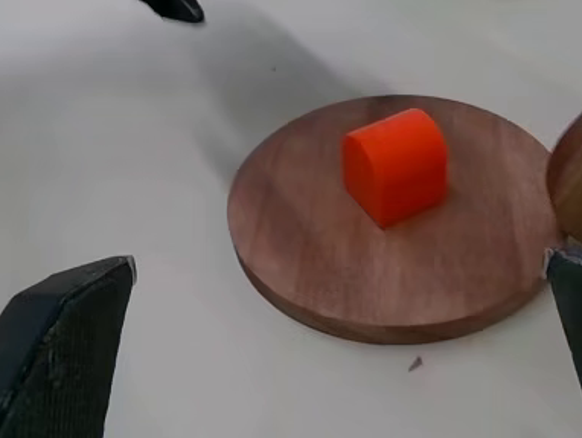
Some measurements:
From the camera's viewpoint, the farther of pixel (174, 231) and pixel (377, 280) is pixel (174, 231).
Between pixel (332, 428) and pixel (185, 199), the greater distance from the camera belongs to pixel (185, 199).
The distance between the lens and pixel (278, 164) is 0.275 m.
